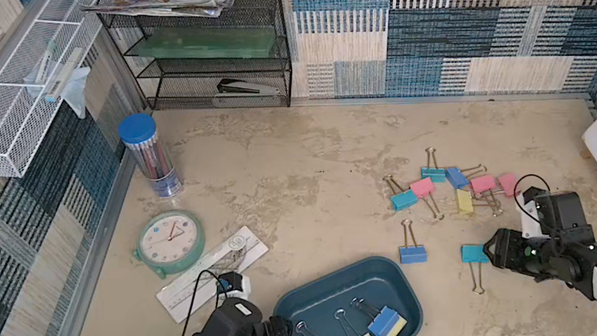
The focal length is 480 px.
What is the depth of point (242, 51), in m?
0.952
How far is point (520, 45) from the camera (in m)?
1.155
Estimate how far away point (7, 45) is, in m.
0.779
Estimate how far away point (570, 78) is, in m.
1.238
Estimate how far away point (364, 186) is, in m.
1.067
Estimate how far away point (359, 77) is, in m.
1.215
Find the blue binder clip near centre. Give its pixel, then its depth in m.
(388, 326), 0.828 m
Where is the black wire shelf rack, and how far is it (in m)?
(201, 35), 1.085 m
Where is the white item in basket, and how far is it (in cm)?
(73, 92), 79.1 cm
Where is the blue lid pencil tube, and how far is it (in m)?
(139, 132), 0.914 m
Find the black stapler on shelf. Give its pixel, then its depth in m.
(226, 85), 1.123 m
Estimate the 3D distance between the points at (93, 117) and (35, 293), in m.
0.384
